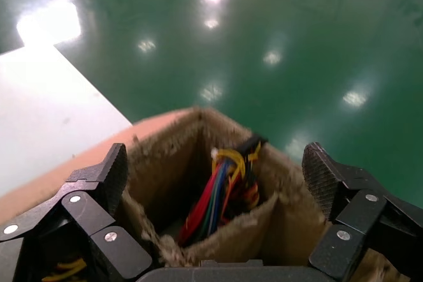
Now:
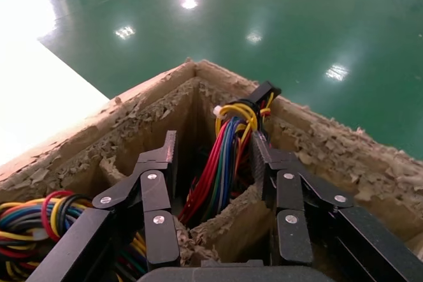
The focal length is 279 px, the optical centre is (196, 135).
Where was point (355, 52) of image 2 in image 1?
[371, 81]
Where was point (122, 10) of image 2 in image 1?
[146, 27]
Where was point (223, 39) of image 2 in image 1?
[241, 60]
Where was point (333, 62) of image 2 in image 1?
[348, 90]
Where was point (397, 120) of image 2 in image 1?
[410, 153]
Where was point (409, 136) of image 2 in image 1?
[422, 169]
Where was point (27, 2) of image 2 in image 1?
[58, 15]
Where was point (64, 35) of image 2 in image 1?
[89, 48]
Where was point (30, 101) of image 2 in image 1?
[55, 114]
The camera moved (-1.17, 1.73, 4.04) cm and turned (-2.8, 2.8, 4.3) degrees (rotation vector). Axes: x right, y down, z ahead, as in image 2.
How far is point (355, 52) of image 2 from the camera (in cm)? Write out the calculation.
Same point in image 1: (371, 81)
Lens distortion: small
With the camera's turn undone = (371, 81) rotated by (2.8, -2.8, -4.3) degrees = (350, 56)
Shift in x = 350 - 355 = -5 px, too small to triangulate
Depth by eye: about 188.4 cm
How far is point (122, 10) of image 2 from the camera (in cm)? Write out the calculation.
Same point in image 1: (146, 27)
Lens distortion: small
With the camera's turn undone = (146, 27) rotated by (2.8, -2.8, -4.3) degrees = (122, 14)
Shift in y = 14 - 10 = 4 px, too small to triangulate
Depth by eye: about 206.5 cm
